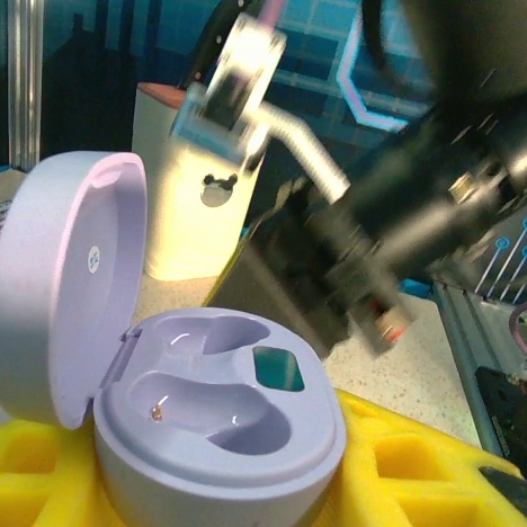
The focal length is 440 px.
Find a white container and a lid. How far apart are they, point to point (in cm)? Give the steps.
White container: at (196, 217), depth ~ 49.2 cm
Lid: at (83, 298), depth ~ 7.3 cm
Gap in the image plane ~ 5.0 cm
Depth gap = 49.2 - 7.3 = 41.9 cm
Distance = sqrt(gap in the image plane**2 + depth gap**2) = sqrt(5.0**2 + 41.9**2) = 42.2 cm
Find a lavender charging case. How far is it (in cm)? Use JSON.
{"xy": [211, 403], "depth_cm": 6.8}
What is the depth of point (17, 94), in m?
0.728
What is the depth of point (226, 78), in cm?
16.8
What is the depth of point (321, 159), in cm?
17.2
